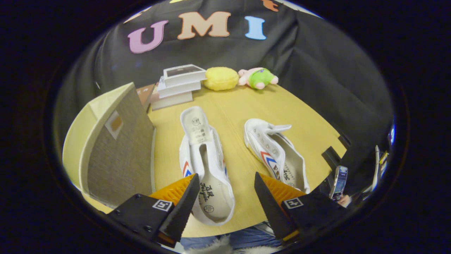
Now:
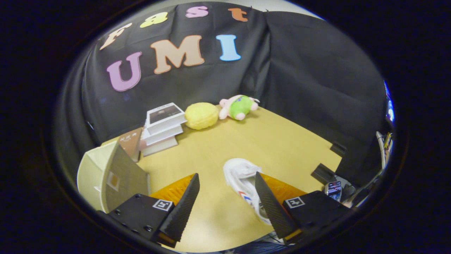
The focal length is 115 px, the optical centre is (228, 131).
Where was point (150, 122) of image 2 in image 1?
[168, 75]
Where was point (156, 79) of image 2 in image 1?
[177, 44]
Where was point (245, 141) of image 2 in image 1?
[263, 109]
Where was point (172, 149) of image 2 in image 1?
[186, 104]
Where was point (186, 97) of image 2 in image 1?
[204, 63]
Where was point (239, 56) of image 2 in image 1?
[264, 37]
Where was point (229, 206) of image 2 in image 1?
[244, 167]
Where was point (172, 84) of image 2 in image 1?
[192, 50]
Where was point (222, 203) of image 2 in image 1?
[236, 163]
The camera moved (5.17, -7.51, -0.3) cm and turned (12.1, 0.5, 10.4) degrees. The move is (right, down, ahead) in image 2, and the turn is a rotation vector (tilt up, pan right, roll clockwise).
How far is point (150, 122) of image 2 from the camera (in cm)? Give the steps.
In image 1: (168, 75)
Lens distortion: too large to triangulate
Depth by eye ~ 40.7 cm
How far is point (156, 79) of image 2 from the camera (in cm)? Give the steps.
In image 1: (177, 44)
Lens distortion: too large to triangulate
Depth by eye ~ 63.3 cm
